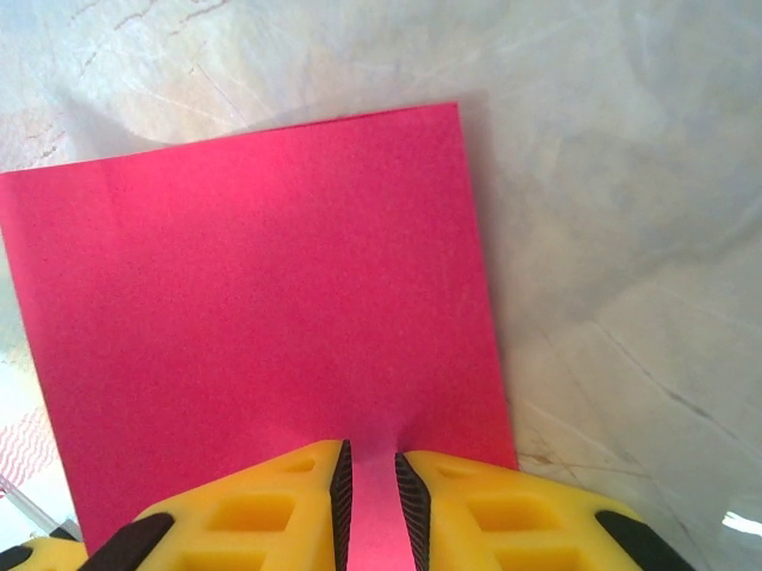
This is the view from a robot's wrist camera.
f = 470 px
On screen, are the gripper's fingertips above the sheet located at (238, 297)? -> No.
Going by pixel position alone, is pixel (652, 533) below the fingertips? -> Yes.
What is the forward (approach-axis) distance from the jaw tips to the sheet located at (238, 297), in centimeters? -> 0.7 cm.
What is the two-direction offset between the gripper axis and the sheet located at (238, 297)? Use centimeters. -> Left by 2.6 cm, up by 3.3 cm.
